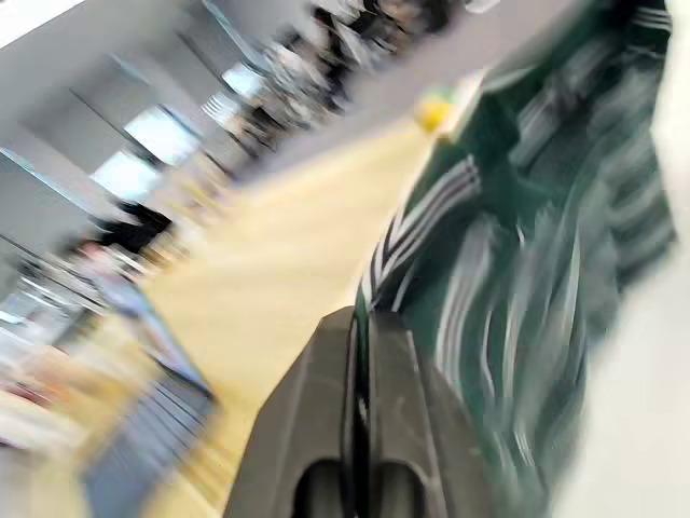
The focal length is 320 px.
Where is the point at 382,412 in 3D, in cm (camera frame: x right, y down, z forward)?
(0.6, 2.4, 6.1)

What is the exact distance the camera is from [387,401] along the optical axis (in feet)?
0.204

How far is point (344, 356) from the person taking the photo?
7.1 centimetres

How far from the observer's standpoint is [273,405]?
62 millimetres

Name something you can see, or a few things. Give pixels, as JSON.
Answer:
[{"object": "T-shirt", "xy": [506, 236]}]

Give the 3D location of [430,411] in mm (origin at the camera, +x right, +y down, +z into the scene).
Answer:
(15, 24, 61)

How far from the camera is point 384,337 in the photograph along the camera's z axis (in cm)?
7.5

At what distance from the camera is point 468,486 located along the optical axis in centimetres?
5.3

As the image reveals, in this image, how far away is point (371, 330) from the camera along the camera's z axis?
7.8 centimetres

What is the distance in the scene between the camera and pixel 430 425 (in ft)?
0.194

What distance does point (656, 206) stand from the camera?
0.667ft
